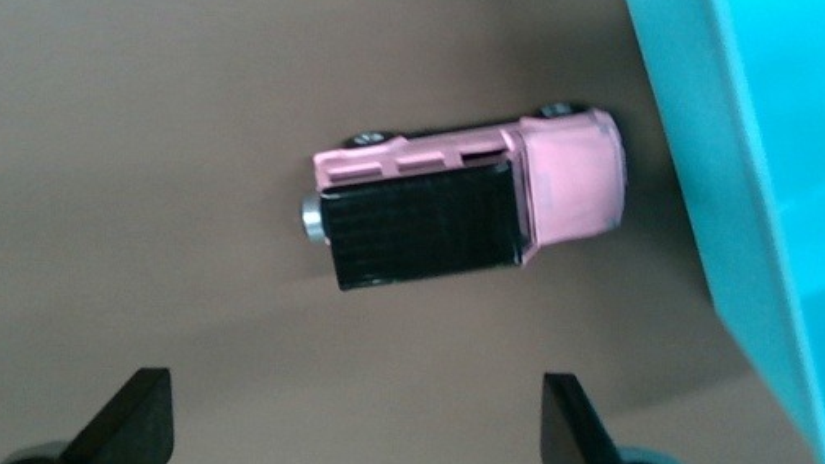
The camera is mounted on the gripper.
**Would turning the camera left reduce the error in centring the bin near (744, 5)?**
no

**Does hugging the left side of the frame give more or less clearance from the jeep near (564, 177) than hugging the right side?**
more

